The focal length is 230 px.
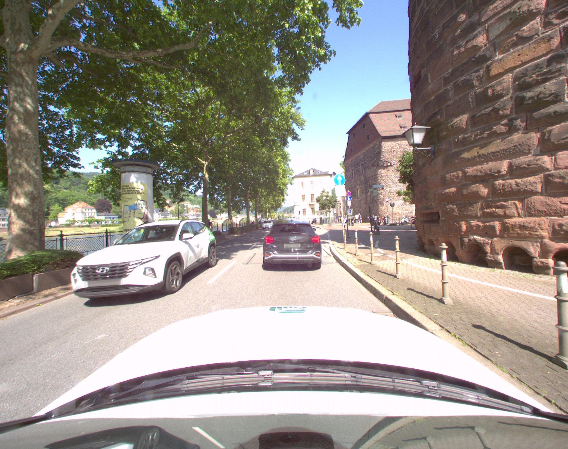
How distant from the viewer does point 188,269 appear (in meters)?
5.88

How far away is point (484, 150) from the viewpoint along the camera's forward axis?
16.9ft

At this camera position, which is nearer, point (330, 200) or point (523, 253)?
point (523, 253)

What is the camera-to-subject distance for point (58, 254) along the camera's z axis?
5935 mm

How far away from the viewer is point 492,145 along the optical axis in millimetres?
5028

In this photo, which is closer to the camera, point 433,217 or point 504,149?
point 504,149

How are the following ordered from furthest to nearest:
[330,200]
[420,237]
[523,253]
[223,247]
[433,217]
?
[330,200]
[223,247]
[420,237]
[433,217]
[523,253]

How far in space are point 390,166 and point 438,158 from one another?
35422 mm

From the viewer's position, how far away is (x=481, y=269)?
5.05 metres

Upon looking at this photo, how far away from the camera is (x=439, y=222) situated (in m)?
6.45

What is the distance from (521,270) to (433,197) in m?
2.56

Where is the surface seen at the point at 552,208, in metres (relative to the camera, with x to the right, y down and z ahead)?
(5.05, -0.30, 4.31)

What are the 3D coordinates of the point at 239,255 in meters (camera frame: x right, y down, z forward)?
(-1.90, 1.30, 9.82)

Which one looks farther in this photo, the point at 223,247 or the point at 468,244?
the point at 223,247

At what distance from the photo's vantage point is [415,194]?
25.4 feet

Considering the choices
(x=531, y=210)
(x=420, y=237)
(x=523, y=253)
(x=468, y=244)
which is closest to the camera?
(x=531, y=210)

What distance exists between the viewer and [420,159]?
723 centimetres

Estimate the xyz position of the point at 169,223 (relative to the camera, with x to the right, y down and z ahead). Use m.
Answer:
(-3.37, -0.03, 6.78)

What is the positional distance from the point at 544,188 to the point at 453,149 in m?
2.01

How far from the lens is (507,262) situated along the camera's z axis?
16.9ft

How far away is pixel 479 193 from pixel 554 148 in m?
1.36

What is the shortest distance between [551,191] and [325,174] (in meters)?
65.1

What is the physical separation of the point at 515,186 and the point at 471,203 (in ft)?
2.92
